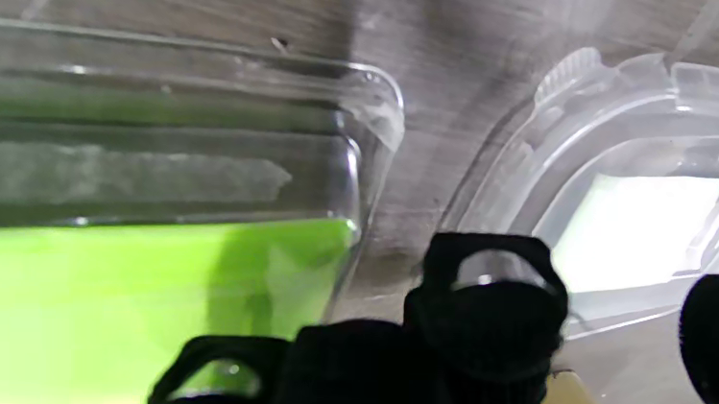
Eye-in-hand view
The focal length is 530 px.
range delta the spot at <310, 43> minus the spot at <701, 350>	1 inch
the lid seen at <659, 186> z distance from camera	5 inches
Euclidean the lid seen at <659, 186>–the spot at <240, 175>	4 inches
distance from camera to the spot at <203, 158>	4 inches
distance camera to the spot at <259, 226>	4 inches
distance camera to the spot at <151, 87>	4 inches
the spot at <240, 175> depth	4 inches
